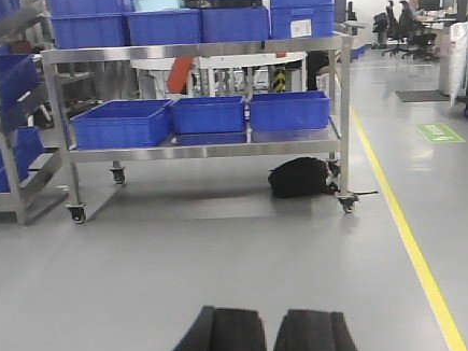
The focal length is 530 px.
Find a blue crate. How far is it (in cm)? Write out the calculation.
Pixel: (121, 124)
Endpoints: (73, 125), (170, 123)
Size in the image = √((170 − 73)² + (125 − 123)²) = 97 px
Actual size ≈ 49.1 cm
Distance = focal length × actual size / size in the image = 530 × 49.1 / 97 = 268.3 cm
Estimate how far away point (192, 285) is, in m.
2.080
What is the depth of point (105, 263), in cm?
230.0
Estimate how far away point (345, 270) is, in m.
2.140
